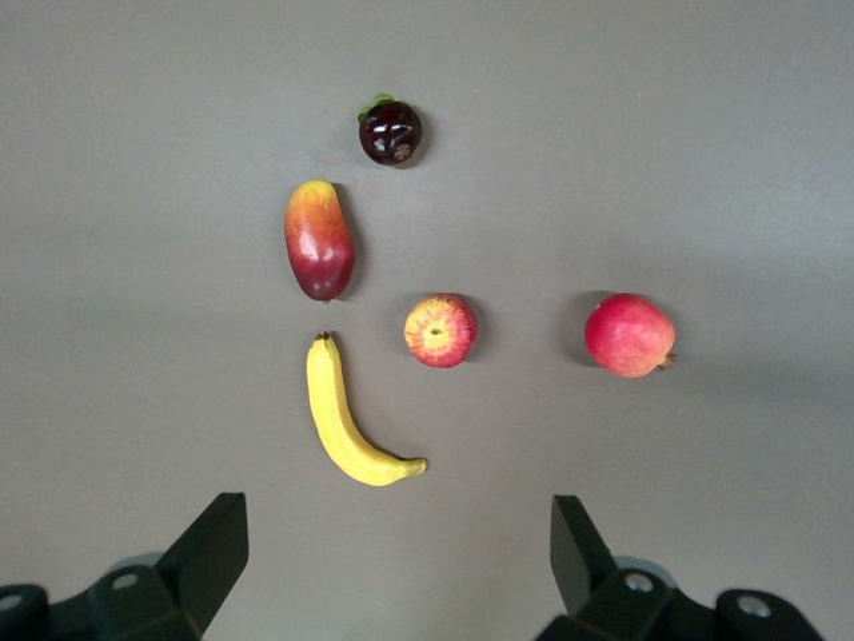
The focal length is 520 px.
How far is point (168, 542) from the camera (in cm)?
68.4
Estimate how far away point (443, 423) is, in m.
0.58
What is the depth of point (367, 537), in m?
0.63
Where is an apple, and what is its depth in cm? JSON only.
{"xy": [441, 331], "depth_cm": 50.0}
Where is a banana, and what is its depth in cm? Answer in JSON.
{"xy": [340, 425], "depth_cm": 57.1}
